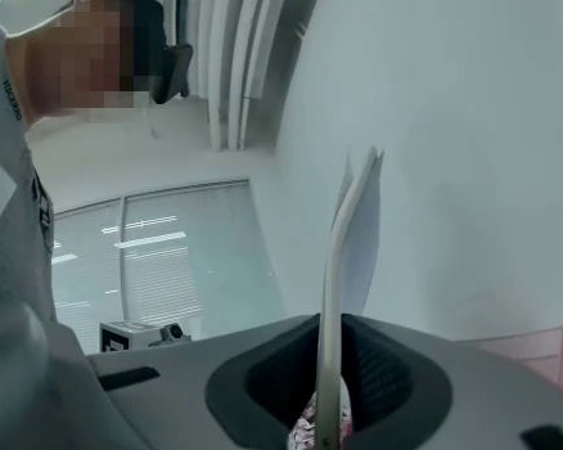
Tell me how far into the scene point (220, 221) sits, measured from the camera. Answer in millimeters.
1460
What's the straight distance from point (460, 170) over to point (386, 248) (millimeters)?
356
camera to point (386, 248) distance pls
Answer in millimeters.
595
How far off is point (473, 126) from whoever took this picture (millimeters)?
262
